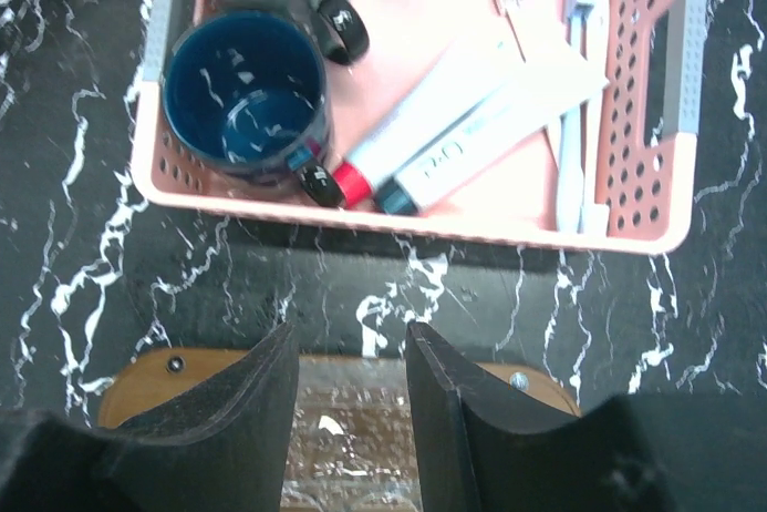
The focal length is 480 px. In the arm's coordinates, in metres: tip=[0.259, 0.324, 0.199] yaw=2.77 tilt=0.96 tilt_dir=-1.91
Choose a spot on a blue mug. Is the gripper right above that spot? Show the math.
Blue mug: pixel (245, 91)
Spot straight below the gripper: (356, 318)
Offset right in the image ≈ -0.071 m
Offset up in the image ≈ 0.150 m
Image right, in the arm's axes = (cos(yaw), sin(yaw)) = (cos(2.77), sin(2.77)) = (-0.932, 0.363)
Image up, in the arm's axes = (-sin(yaw), cos(yaw)) = (-0.363, -0.932)
Move = offset right × image right + offset up × image up = -0.071 × (-0.932, 0.363) + 0.150 × (-0.363, -0.932) = (0.012, -0.166) m
New position = tip + move = (0.259, 0.324) + (0.012, -0.166) = (0.271, 0.158) m
Length of the move = √(0.012² + (-0.166)²) = 0.166 m
Lined up (within 0.02 m)? 0.166 ≥ 0.02, so no
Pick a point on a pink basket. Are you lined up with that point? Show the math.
Pink basket: pixel (499, 210)
Spot straight below the gripper: (356, 318)
Offset right in the image ≈ 0.099 m
Offset up in the image ≈ 0.074 m
Image right, in the arm's axes = (cos(yaw), sin(yaw)) = (cos(2.77), sin(2.77)) = (-0.932, 0.363)
Image up, in the arm's axes = (-sin(yaw), cos(yaw)) = (-0.363, -0.932)
Move = offset right × image right + offset up × image up = 0.099 × (-0.932, 0.363) + 0.074 × (-0.363, -0.932) = (-0.119, -0.033) m
New position = tip + move = (0.259, 0.324) + (-0.119, -0.033) = (0.140, 0.291) m
Length of the move = √((-0.119)² + (-0.033)²) = 0.123 m
Lined up (within 0.02 m)? 0.123 ≥ 0.02, so no
